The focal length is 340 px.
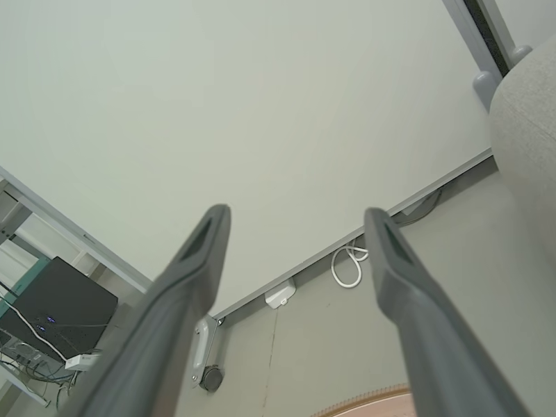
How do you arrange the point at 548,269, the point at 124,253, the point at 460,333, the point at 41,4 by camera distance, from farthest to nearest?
the point at 124,253, the point at 41,4, the point at 548,269, the point at 460,333

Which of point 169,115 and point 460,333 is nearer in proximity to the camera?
point 460,333

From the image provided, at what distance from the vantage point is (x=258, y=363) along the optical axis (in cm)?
89.6

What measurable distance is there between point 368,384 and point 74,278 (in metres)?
2.013

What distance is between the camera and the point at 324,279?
3.082ft

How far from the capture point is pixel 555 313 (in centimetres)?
48.9

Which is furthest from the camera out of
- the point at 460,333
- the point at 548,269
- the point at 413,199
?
the point at 413,199

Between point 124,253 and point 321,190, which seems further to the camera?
point 124,253

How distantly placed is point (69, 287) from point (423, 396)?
236.8cm

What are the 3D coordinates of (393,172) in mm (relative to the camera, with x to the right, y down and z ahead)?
(264, -82, 764)

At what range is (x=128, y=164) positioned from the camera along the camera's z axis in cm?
79.5

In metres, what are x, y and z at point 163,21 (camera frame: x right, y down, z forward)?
(-0.212, -0.344, 0.626)

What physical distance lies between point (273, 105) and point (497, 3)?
454 millimetres

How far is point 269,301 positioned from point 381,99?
640 millimetres

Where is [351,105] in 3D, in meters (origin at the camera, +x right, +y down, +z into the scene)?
(0.150, -0.213, 0.686)

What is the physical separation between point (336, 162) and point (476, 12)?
0.389 meters

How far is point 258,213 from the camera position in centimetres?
84.8

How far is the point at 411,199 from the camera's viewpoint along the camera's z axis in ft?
2.608

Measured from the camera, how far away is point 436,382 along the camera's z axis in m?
0.061

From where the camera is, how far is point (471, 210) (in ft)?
2.419

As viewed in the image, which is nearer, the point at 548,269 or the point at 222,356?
the point at 548,269

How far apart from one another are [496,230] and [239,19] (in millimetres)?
648

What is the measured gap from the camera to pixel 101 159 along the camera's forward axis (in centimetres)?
79.2
